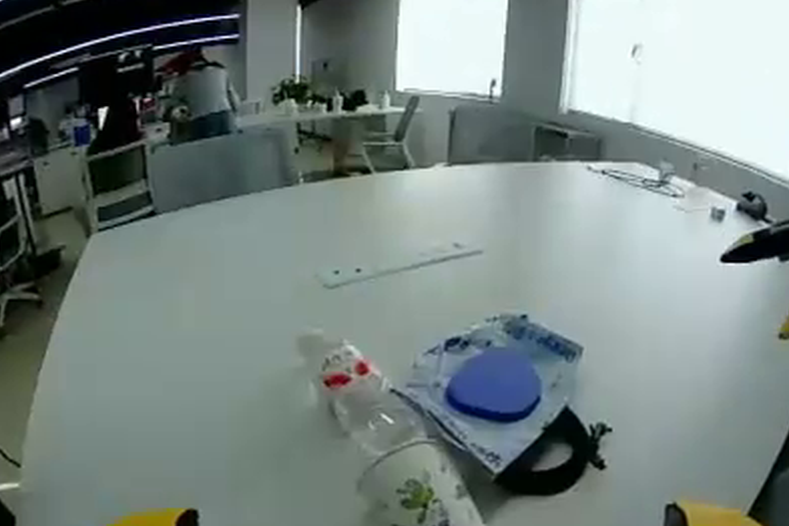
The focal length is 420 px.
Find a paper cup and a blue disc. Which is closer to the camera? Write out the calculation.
Paper cup: at (416, 492), depth: about 25.9 cm
Blue disc: at (492, 386), depth: about 37.8 cm
Comparison: 25.9 < 37.8
Closer to the camera: paper cup
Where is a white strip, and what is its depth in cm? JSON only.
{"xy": [189, 21], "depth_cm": 414.0}
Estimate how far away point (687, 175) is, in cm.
209.8
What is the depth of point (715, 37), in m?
1.607
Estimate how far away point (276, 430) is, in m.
0.366
